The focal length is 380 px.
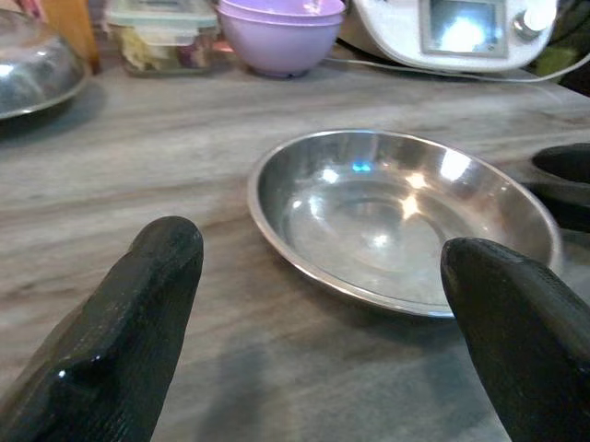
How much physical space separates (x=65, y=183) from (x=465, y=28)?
18.34 inches

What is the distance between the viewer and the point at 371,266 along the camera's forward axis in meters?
0.194

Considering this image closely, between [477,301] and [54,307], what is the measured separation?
16.3cm

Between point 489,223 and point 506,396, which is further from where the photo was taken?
point 489,223

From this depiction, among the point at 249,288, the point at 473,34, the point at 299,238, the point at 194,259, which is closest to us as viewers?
the point at 194,259

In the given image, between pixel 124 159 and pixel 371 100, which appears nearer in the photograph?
pixel 124 159

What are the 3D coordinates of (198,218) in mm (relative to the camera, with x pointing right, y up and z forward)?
(-56, 1, 213)

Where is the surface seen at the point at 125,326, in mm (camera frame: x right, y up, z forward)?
(-28, -17, 60)

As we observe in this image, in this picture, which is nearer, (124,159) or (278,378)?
(278,378)

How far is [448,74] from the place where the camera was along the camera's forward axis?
469mm

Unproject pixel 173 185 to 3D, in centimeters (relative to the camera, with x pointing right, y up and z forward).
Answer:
(-7.9, 2.2, 23.7)

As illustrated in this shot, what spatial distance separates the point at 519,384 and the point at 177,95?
0.354 metres

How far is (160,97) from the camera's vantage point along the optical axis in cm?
34.7

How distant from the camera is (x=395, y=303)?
0.441 feet

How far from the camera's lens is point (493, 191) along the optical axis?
223 mm

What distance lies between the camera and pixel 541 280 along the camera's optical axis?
0.232ft

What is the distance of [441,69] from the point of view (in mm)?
461

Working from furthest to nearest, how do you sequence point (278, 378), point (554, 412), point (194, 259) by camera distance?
point (278, 378)
point (194, 259)
point (554, 412)

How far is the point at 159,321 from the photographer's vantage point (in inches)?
2.81

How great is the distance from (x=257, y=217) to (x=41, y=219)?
0.125 metres

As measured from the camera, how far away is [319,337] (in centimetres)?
15.8

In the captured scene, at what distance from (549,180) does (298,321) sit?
23.6 centimetres

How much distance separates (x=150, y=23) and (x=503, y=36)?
0.413 m
